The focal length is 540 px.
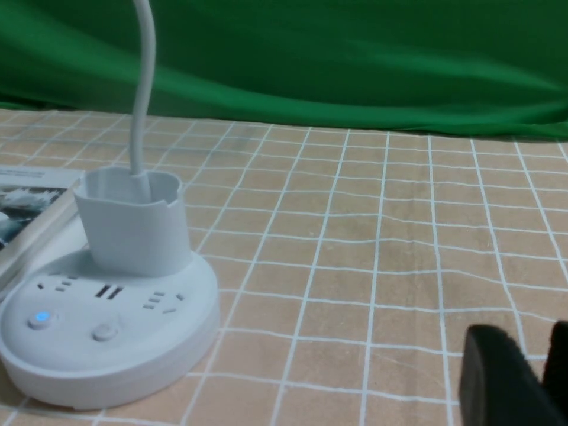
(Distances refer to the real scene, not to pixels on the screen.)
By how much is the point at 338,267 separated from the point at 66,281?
0.188m

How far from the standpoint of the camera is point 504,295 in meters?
0.372

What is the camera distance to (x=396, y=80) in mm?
585

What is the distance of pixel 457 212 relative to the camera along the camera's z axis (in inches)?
18.50

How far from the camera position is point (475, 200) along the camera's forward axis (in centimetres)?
48.7

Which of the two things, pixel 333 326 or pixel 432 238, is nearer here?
pixel 333 326

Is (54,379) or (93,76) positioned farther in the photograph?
(93,76)

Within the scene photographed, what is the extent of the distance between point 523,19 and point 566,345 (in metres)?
0.523

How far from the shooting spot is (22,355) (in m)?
0.309

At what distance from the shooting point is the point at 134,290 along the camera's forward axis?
34.9cm

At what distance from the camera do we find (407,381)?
310mm

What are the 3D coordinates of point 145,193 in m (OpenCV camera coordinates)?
(-0.090, -0.013, 0.362)

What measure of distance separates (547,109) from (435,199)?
0.199 m

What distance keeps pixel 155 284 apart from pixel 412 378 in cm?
17.1

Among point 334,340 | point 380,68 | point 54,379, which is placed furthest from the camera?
point 380,68

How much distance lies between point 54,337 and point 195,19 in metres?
0.386

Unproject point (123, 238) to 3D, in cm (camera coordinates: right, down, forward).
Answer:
(-10.1, 1.6, 35.1)

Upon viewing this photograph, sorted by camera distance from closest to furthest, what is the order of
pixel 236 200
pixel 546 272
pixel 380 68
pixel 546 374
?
pixel 546 374
pixel 546 272
pixel 236 200
pixel 380 68

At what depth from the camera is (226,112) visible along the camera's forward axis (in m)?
0.642

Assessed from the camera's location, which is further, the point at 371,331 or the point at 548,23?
the point at 548,23

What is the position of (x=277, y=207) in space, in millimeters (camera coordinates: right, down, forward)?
(-6, -5, 490)

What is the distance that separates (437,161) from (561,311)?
23.9cm

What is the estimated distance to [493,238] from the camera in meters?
0.433
